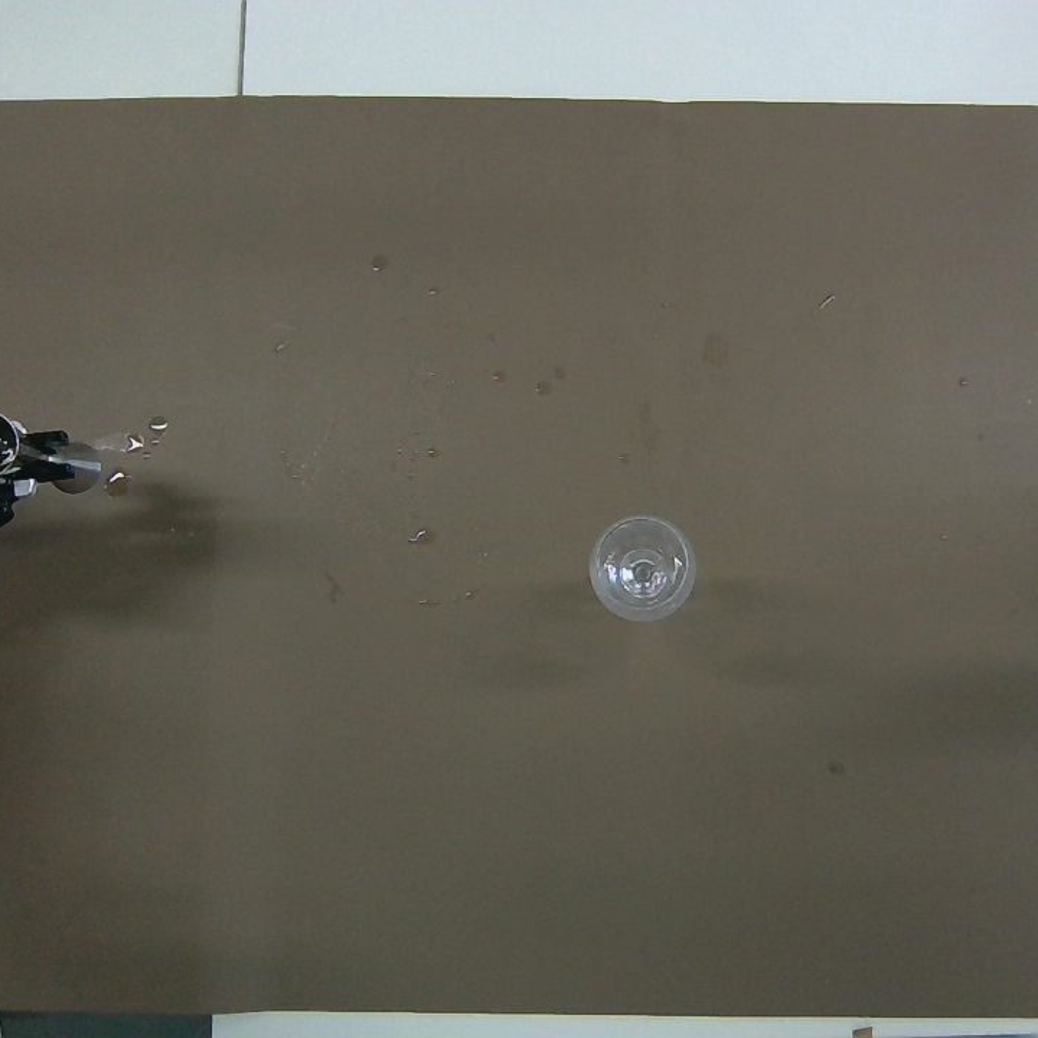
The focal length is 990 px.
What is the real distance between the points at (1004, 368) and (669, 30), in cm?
43.7
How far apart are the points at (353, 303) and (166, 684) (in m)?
0.37
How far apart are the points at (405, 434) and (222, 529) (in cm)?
17.6
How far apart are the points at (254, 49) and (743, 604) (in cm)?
67.3
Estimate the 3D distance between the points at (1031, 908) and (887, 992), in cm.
13.8
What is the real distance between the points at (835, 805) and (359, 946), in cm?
41.2
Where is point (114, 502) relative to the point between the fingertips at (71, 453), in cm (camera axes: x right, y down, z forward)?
-3.2, 3.4, 11.8
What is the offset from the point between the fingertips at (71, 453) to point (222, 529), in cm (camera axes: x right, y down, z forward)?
6.2, 5.8, 11.7
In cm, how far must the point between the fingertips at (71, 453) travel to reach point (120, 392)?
15.5
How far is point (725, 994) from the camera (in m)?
0.81
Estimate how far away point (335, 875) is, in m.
0.82
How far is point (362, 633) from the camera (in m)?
0.85
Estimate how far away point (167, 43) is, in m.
0.91
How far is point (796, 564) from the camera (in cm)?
85.1
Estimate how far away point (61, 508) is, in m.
0.85
